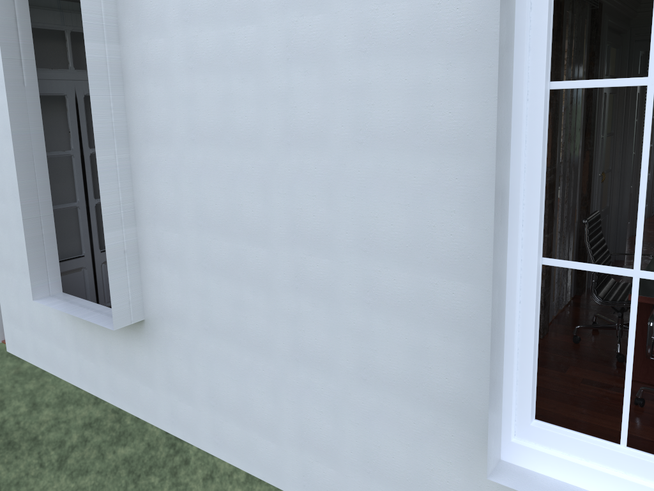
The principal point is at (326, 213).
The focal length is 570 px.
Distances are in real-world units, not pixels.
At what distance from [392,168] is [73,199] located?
12.5ft

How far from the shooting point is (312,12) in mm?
2303

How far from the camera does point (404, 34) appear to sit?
6.80ft

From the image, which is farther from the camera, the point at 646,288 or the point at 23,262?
the point at 23,262

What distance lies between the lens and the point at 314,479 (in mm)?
2744

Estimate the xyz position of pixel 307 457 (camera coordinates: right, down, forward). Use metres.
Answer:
(-0.09, 1.18, 2.75)

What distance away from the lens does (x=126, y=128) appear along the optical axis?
318 cm

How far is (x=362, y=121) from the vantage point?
224cm

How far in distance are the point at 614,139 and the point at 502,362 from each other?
217 inches

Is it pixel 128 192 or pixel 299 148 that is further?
pixel 128 192

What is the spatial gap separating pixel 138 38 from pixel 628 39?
18.2 ft

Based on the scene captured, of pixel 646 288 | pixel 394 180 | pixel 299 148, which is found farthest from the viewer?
pixel 646 288

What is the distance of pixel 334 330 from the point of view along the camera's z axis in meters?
2.51

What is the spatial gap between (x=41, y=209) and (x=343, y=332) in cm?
244

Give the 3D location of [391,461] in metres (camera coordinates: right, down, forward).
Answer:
(0.28, 1.07, 2.44)

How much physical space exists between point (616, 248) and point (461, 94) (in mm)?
5777

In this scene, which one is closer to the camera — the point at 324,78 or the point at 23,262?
the point at 324,78

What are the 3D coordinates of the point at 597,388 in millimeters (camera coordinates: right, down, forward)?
(1820, 1173, 3806)

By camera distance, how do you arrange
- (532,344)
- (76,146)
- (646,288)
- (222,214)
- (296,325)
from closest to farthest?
(532,344) → (296,325) → (222,214) → (646,288) → (76,146)

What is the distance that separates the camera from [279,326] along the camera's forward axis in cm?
272

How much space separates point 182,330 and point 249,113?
1.34 m

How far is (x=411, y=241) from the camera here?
2.20 meters

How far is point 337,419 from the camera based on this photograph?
2.59m
